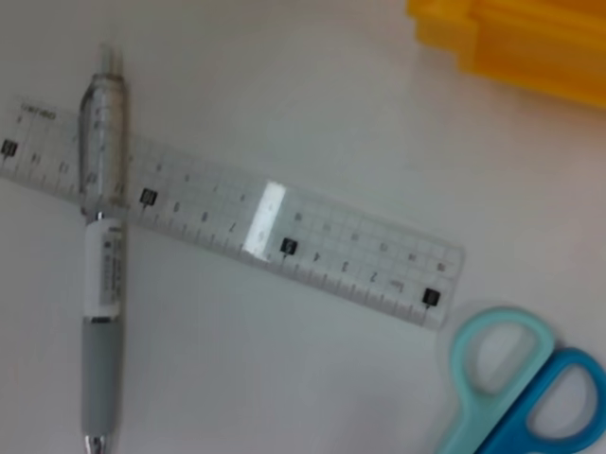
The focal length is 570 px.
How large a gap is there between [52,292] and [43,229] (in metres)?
0.023

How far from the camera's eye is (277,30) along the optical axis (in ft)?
0.656

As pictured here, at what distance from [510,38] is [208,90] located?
0.340 ft

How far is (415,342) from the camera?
0.622ft

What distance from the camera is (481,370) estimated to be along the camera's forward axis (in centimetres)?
18.7

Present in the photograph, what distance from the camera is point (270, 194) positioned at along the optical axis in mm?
197

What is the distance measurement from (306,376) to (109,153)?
0.338 feet

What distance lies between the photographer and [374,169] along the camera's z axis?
0.635ft

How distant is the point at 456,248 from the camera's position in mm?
189

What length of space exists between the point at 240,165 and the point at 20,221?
3.26 inches

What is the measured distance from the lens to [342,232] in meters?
0.194

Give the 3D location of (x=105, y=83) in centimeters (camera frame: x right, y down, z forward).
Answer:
(-7.1, -5.0, 20.0)

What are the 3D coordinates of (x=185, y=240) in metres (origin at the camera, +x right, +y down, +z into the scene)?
(-0.043, 0.004, 0.200)

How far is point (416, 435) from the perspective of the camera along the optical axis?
0.618 feet

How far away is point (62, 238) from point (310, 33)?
114 millimetres

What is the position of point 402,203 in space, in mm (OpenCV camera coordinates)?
(31, -8, 192)

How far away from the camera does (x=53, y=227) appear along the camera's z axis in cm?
20.7

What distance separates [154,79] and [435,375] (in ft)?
0.460
